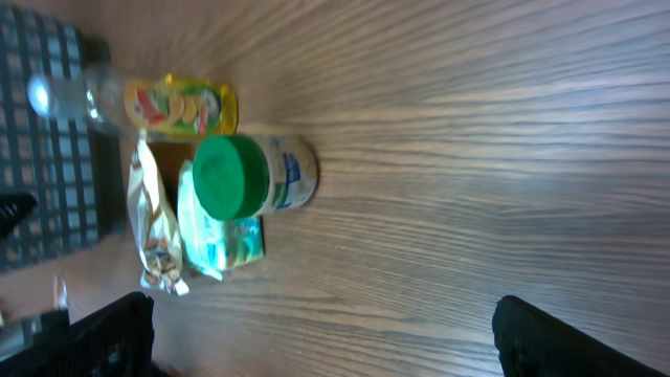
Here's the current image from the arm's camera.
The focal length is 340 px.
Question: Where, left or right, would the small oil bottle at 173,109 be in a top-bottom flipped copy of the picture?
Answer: left

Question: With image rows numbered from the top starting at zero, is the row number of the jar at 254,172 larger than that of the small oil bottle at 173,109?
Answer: yes

